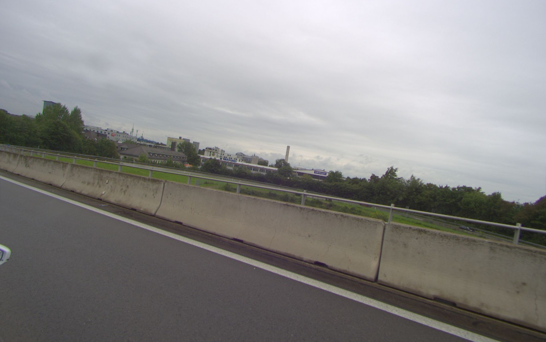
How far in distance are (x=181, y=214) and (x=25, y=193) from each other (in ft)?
19.2

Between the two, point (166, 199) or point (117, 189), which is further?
point (117, 189)

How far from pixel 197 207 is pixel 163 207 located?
129 cm

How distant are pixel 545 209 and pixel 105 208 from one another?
87486mm

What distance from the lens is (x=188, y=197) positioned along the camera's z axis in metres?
7.49

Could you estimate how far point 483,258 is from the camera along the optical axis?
4201 millimetres

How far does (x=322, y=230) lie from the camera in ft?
18.1

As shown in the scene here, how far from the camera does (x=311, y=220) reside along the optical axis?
18.4 feet

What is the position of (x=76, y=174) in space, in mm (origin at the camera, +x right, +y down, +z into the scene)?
(-7607, -160, 10813)

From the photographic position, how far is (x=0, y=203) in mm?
7148

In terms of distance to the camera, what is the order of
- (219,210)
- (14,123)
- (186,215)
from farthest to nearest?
(14,123), (186,215), (219,210)

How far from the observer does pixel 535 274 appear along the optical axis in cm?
388

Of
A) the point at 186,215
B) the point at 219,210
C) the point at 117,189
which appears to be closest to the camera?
the point at 219,210

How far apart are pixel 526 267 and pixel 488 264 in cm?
42

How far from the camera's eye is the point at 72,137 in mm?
79750

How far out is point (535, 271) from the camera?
3.89 metres

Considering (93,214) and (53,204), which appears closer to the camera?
(93,214)

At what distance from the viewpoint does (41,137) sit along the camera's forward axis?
74.5m

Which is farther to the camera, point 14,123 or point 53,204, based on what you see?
point 14,123

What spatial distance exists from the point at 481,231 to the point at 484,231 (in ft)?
46.7

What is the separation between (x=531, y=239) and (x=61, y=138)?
123 m

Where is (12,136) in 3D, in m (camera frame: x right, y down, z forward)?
(-61.10, -9.36, 65.54)

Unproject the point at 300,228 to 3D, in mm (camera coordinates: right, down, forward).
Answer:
(529, 980, 5748)
